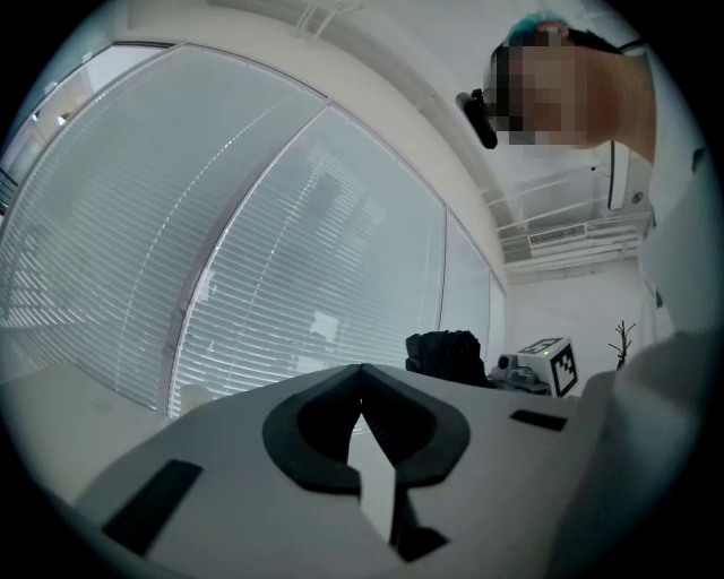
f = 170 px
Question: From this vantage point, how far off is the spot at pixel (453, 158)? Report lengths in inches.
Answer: 65.2 inches.

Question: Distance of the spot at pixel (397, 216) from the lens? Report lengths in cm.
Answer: 87.0 centimeters.

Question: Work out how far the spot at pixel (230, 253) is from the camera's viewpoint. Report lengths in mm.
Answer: 423 millimeters.

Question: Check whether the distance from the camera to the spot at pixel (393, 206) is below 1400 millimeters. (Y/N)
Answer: Y.

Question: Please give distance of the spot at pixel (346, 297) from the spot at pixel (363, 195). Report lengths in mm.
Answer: 496 millimeters.

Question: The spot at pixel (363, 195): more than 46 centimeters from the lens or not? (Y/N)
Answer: Y.

